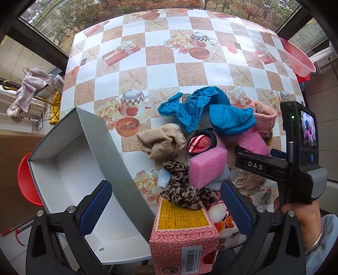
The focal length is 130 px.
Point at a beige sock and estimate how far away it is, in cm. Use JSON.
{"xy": [162, 141], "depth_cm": 20.2}
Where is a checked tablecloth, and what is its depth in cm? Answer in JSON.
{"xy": [160, 52], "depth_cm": 25.6}
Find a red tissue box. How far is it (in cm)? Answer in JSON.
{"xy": [183, 239], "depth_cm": 11.1}
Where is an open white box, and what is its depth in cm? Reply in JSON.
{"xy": [70, 175], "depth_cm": 26.2}
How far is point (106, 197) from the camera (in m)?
0.101
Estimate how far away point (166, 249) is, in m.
0.107
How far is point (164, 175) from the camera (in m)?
0.225
